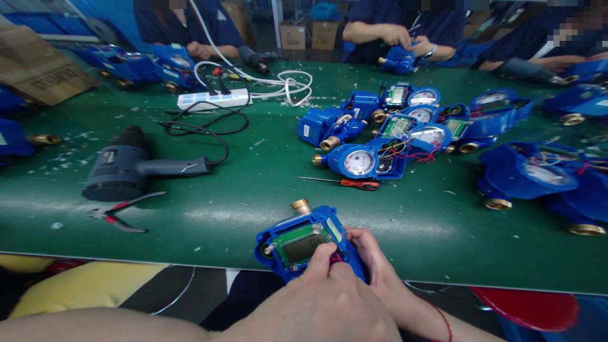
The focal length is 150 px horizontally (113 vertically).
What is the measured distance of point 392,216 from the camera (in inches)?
11.96

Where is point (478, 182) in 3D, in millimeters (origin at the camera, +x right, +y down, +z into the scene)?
(388, 31, 343)

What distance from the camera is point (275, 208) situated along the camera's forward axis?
12.09 inches

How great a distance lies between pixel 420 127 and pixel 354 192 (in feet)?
0.793

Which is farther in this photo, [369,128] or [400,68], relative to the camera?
[400,68]

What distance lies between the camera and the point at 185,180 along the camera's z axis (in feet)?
1.139

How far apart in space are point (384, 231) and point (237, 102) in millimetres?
645

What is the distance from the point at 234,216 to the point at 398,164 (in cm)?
35.8

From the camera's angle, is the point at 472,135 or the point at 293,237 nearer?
the point at 293,237

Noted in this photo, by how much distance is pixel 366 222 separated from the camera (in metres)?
0.295

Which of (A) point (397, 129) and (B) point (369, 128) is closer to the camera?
(A) point (397, 129)

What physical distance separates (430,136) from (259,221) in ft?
1.434

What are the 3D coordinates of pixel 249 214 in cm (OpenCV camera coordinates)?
(-11.4, 11.0, 29.9)

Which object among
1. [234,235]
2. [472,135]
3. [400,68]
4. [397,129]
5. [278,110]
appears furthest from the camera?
[400,68]

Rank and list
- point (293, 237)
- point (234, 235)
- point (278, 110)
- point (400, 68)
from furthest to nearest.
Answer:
point (400, 68) > point (278, 110) > point (234, 235) > point (293, 237)

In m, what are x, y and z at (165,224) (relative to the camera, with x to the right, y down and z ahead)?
(-0.267, 0.130, 0.285)

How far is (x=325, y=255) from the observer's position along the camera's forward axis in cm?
12.8

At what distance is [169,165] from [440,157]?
2.156 ft

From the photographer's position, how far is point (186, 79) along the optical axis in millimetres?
548

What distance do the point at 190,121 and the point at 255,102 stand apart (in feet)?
0.786

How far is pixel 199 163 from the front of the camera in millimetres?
331

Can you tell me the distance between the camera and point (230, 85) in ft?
2.106

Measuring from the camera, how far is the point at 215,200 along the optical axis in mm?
315
